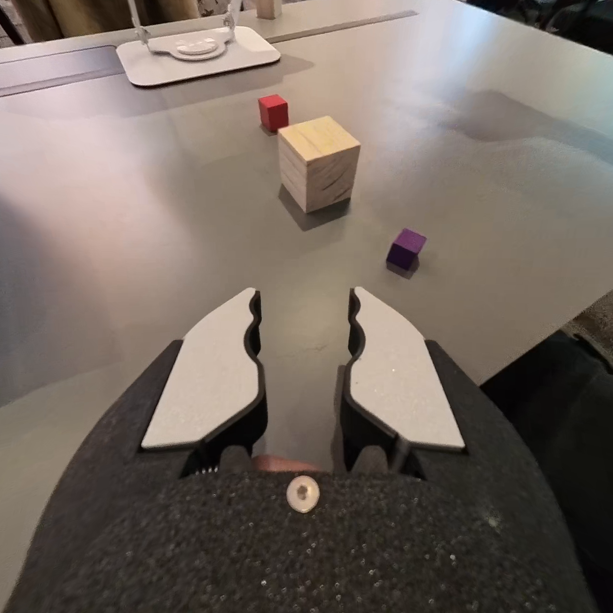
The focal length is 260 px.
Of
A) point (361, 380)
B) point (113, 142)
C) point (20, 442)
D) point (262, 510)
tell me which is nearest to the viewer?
point (262, 510)

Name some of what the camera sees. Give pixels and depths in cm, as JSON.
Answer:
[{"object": "small purple cube", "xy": [405, 248], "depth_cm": 19.9}, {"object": "small red cube", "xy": [272, 112], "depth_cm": 30.0}, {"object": "grey table", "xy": [128, 233], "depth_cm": 23.2}, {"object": "big plain wooden cube", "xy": [318, 163], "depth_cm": 20.8}]

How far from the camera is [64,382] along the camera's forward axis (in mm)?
167

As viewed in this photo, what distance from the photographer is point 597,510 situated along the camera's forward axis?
0.720ft

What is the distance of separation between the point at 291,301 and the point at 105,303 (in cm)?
13.8

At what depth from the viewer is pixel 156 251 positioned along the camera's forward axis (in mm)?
222

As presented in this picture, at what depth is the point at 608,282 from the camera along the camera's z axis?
0.21m

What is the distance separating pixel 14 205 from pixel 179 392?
317 mm

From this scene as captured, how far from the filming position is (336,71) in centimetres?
39.9

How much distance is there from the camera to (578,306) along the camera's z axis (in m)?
0.20

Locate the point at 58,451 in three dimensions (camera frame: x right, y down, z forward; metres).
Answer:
(-0.138, 0.082, 0.148)

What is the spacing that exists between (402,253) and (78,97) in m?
0.47

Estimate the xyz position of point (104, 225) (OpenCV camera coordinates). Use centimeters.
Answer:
(-17.9, -7.1, 23.7)

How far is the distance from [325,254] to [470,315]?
0.12 meters

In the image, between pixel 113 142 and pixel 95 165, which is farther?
pixel 113 142

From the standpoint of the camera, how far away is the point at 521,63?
1.367 feet

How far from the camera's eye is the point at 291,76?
0.39 meters

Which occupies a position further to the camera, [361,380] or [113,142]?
[113,142]
